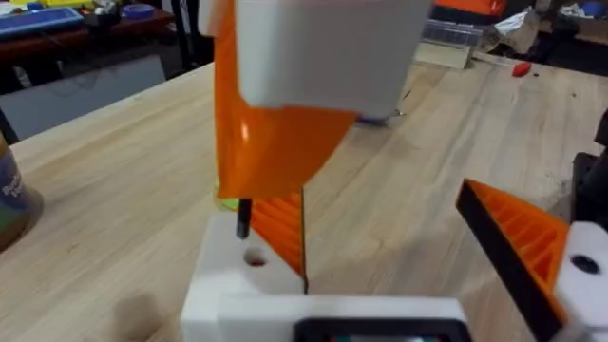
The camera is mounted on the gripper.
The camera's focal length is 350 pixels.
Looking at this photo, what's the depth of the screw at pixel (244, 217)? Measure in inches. 6.0 inches
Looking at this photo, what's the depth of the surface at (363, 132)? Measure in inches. 21.8 inches
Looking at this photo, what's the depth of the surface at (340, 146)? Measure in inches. 20.5 inches
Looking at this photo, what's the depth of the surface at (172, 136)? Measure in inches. 21.0 inches
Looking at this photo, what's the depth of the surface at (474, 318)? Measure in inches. 12.1 inches
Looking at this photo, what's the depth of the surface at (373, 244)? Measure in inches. 14.6 inches
